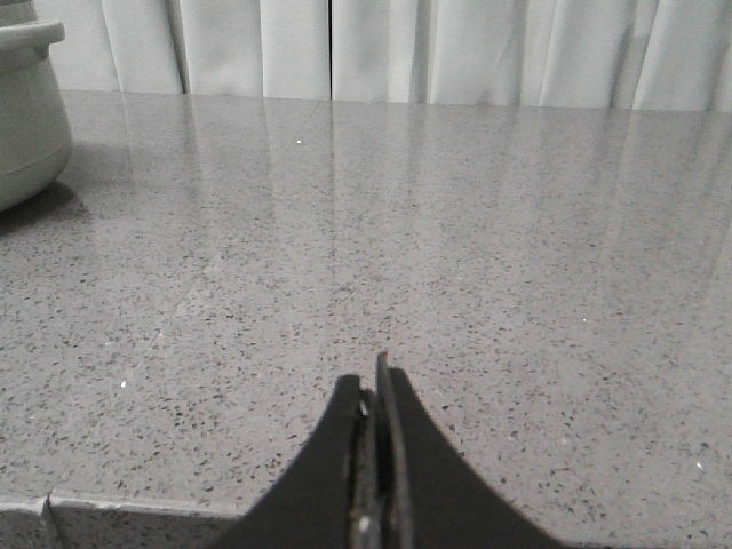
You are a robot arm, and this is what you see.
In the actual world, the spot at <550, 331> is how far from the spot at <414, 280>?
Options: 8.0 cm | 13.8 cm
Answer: 8.0 cm
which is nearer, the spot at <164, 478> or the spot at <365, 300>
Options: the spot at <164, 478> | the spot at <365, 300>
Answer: the spot at <164, 478>
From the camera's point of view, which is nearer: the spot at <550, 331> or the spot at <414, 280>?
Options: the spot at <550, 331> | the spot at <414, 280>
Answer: the spot at <550, 331>
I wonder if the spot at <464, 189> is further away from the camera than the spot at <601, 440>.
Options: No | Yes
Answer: Yes
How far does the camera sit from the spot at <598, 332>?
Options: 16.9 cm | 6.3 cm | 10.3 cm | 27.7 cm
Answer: 27.7 cm
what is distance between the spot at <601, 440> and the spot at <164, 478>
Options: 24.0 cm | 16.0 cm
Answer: 16.0 cm
